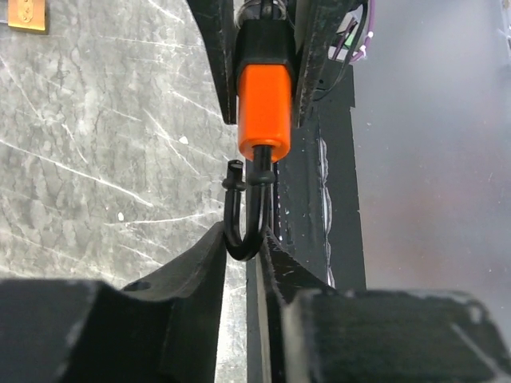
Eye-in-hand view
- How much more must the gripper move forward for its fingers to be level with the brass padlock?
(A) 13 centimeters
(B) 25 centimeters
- (B) 25 centimeters
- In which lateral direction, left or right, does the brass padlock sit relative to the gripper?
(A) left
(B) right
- (A) left
